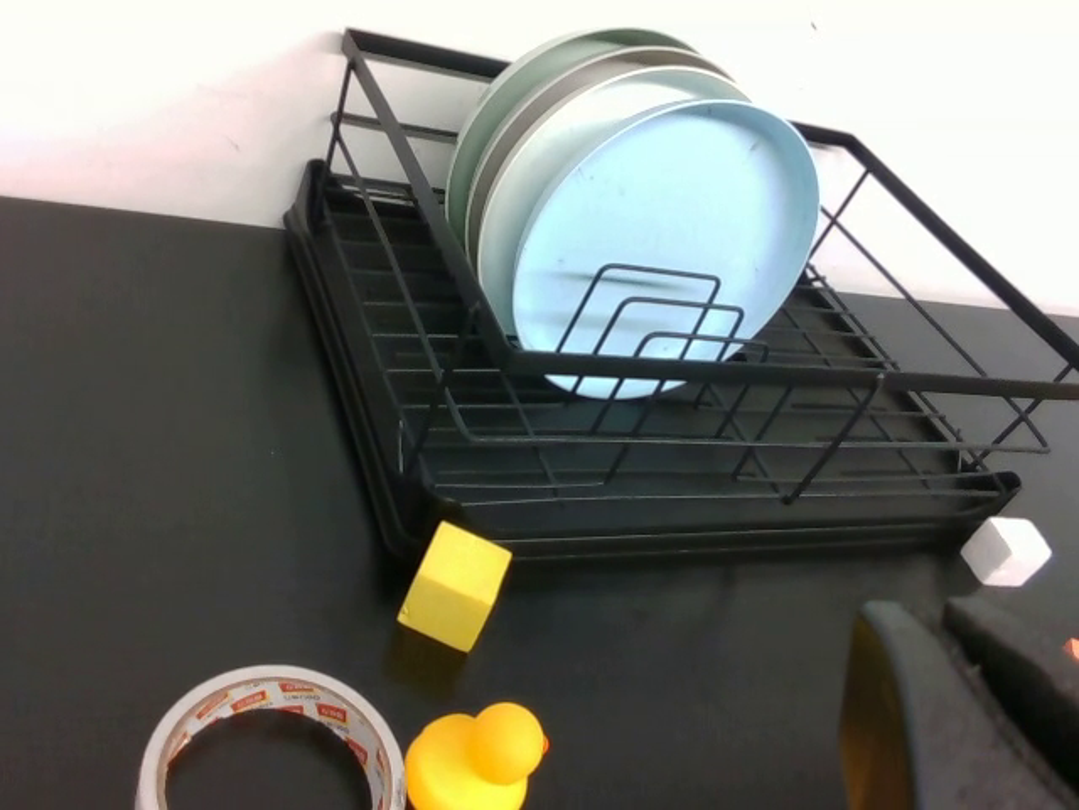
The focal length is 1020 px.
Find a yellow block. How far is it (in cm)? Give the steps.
Pixel: (450, 598)
Endpoints: (433, 636), (479, 537)
Apparent span = sqrt((479 - 433)**2 + (636 - 537)**2) = 109 px
Real span ~ 4.9 cm
Distance from the camera = focal length * real span / apparent span = 1020 * 4.9 / 109 = 45.9 cm
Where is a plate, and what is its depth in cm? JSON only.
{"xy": [702, 193], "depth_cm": 58.5}
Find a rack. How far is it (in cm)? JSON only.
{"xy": [557, 473], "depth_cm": 55.5}
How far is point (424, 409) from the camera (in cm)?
55.6
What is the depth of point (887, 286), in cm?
95.3
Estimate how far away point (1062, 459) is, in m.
0.81
